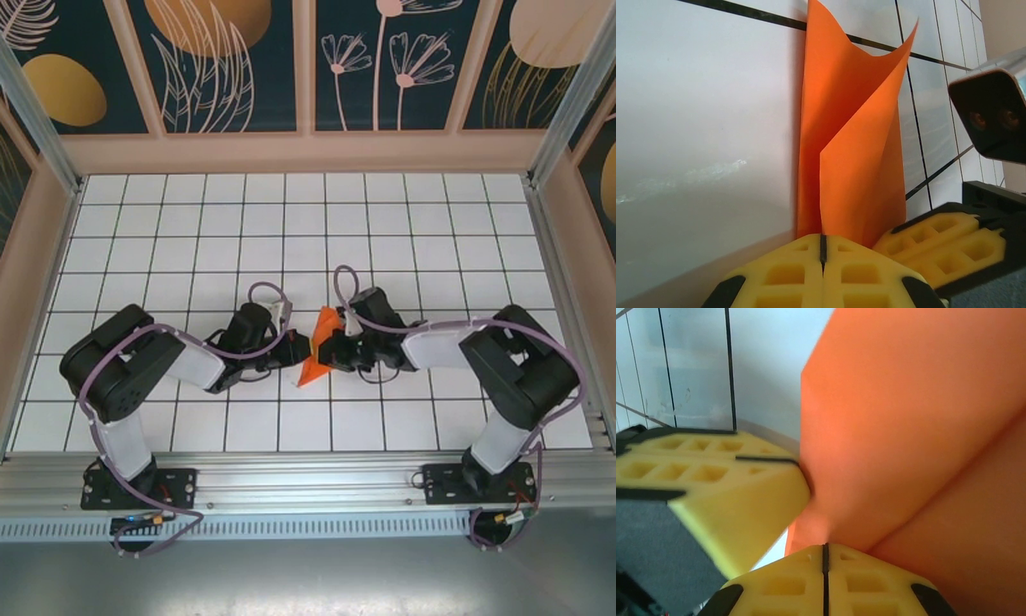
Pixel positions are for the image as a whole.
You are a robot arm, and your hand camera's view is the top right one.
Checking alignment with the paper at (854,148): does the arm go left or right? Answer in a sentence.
It's right for the paper at (854,148).
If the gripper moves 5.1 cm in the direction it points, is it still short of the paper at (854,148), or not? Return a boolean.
False
